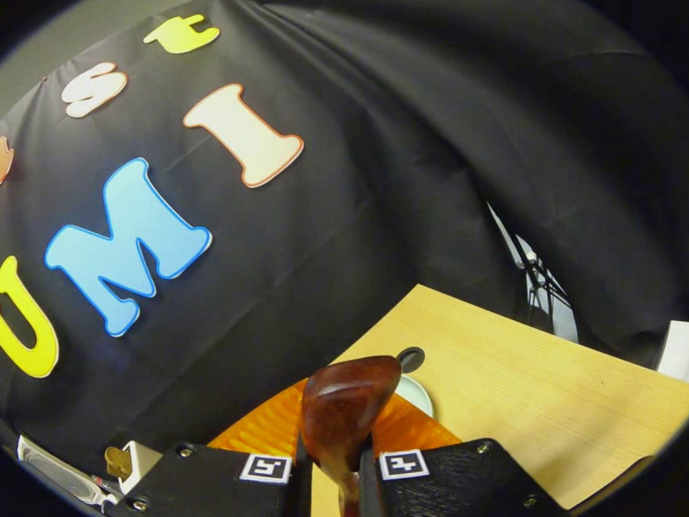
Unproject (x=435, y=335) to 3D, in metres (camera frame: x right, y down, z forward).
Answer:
(0.158, 0.149, 0.447)

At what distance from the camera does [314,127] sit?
0.581m

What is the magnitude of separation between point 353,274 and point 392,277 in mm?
103

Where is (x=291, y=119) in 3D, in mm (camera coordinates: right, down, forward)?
(-119, -364, 563)

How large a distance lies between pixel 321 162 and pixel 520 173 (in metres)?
0.435

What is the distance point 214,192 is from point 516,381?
0.645 metres

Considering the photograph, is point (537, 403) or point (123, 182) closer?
point (537, 403)

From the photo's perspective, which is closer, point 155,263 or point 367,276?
point 155,263

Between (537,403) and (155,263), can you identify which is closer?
(537,403)

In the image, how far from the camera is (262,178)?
1.809 feet

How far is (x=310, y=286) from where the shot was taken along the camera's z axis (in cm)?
59.8

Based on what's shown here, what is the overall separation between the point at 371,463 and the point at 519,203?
0.618 meters

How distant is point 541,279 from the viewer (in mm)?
722

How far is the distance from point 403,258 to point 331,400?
62.2 cm

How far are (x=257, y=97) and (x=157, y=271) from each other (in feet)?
1.649

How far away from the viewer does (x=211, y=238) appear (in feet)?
1.719

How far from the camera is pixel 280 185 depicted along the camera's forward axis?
565mm

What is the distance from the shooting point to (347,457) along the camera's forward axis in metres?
0.075

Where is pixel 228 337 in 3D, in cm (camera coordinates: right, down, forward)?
(-24.9, 19.2, 54.4)

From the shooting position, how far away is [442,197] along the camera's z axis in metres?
0.610

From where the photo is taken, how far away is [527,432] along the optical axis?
20.7cm
